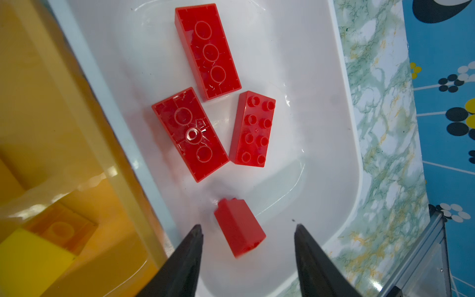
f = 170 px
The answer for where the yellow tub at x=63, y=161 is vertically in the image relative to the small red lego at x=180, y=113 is down.
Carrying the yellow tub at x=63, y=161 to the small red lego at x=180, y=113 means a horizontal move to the right in the frame.
